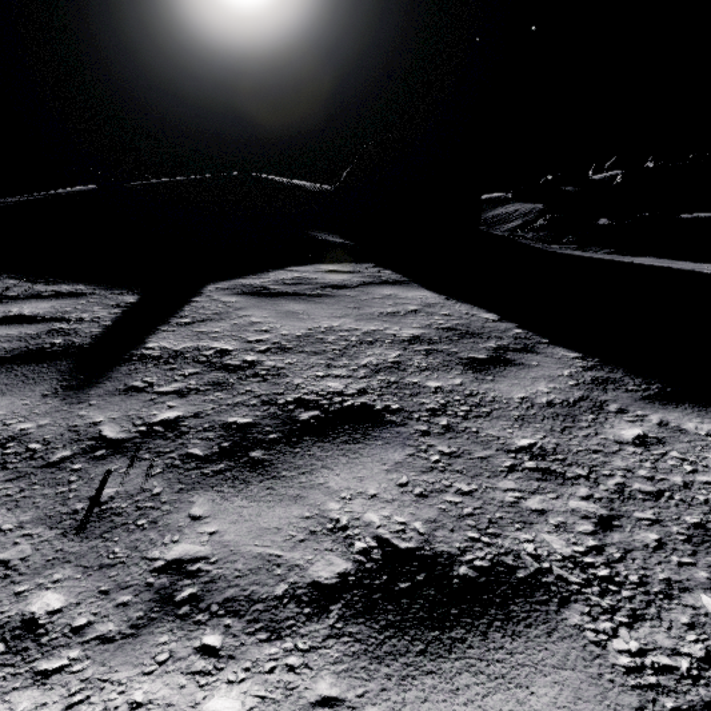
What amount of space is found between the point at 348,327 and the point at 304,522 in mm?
2397

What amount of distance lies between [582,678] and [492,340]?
106 inches

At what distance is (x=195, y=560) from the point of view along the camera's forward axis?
4.50ft

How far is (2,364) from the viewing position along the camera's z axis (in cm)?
281

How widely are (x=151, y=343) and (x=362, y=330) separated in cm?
167

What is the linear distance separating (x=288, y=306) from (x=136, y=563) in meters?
3.31

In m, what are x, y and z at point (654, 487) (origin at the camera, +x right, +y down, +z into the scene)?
(1.20, 0.53, 1.72)

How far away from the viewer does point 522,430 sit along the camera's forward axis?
2156 mm

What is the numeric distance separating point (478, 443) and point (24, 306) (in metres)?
4.49

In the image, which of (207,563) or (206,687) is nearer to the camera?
(206,687)

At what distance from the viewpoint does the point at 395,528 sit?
1.51 metres

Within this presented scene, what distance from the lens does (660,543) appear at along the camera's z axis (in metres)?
1.44

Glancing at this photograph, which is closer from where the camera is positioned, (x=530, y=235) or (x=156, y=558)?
(x=156, y=558)

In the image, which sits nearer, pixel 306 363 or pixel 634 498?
pixel 634 498

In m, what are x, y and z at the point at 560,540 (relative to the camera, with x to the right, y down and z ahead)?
(0.69, 0.62, 1.45)

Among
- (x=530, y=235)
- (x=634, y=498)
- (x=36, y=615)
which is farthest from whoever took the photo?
(x=530, y=235)

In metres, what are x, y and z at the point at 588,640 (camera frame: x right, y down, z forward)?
(0.60, 0.73, 1.12)

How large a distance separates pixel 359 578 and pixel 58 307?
4.25 metres

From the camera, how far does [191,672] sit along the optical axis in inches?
41.0

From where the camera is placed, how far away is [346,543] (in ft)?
4.72

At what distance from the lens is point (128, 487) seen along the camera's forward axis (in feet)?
5.55

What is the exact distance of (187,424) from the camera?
2.14 m

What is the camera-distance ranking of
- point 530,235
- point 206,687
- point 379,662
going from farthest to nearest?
1. point 530,235
2. point 379,662
3. point 206,687
